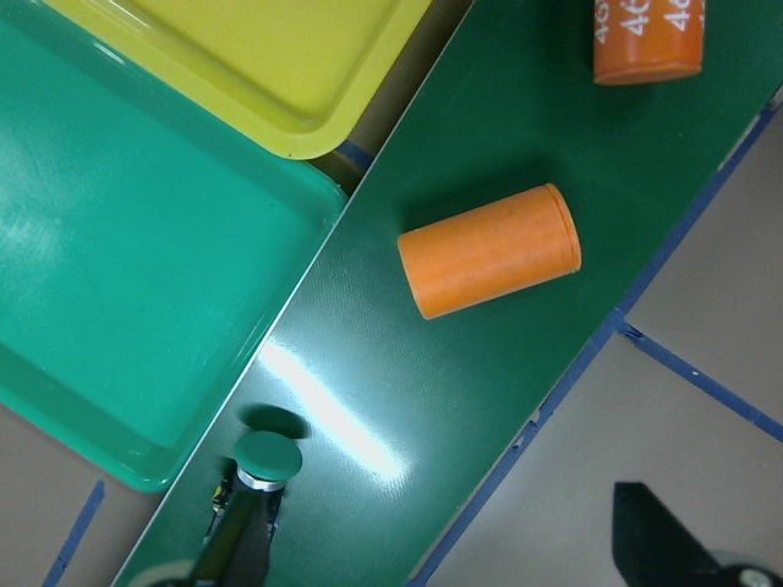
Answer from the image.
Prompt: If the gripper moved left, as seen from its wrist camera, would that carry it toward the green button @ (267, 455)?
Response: yes

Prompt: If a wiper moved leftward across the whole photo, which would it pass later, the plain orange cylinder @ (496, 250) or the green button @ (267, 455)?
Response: the green button

